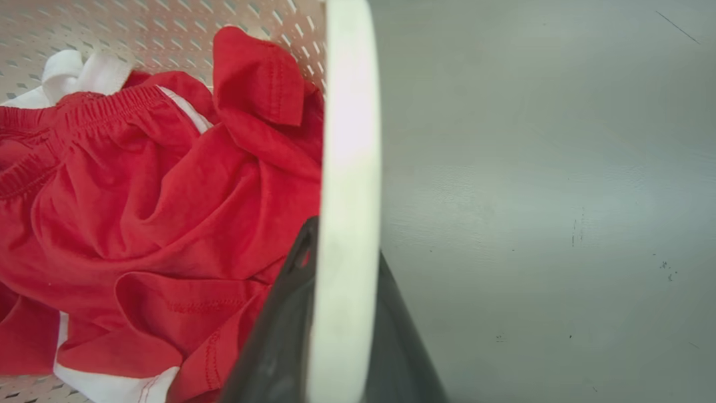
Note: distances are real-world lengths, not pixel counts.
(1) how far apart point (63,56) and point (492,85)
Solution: approx. 32.1 cm
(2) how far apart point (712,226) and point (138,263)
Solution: approx. 43.2 cm
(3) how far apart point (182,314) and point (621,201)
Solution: approx. 34.8 cm
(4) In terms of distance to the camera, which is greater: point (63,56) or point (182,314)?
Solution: point (63,56)
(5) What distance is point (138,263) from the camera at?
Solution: approx. 16.4 cm
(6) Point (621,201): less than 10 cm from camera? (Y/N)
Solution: N
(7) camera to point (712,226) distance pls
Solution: approx. 27.6 cm
